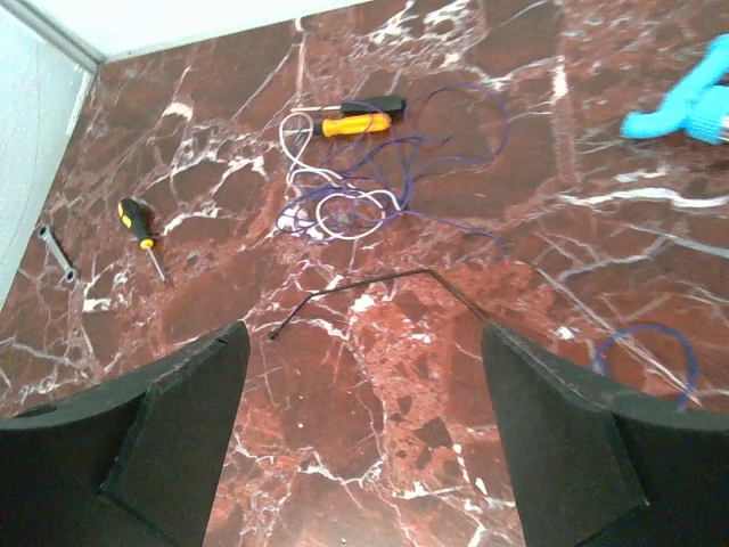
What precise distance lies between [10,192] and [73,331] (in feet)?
0.989

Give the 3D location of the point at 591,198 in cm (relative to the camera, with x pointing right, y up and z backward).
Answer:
(18.1, 6.3, -35.9)

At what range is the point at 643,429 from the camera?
6.3 cm

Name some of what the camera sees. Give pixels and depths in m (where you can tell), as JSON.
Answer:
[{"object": "wires", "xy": [352, 199]}, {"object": "screwdriver", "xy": [358, 121], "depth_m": 0.462}]

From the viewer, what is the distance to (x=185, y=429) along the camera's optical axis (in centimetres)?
10.0

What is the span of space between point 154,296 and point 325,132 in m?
0.276

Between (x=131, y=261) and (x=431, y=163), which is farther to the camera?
(x=131, y=261)

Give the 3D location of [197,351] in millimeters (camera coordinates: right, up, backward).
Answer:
(-42, -19, -111)

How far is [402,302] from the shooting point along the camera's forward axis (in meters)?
0.396

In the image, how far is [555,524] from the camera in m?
0.093

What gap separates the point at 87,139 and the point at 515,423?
2.592 feet

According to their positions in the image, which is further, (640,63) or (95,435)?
(640,63)

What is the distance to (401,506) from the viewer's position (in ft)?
1.126

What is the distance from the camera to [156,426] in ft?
0.284

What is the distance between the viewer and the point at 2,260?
0.673 m

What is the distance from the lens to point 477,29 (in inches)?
18.05

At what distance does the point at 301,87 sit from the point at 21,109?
497mm

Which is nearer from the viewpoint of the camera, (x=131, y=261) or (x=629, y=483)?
(x=629, y=483)
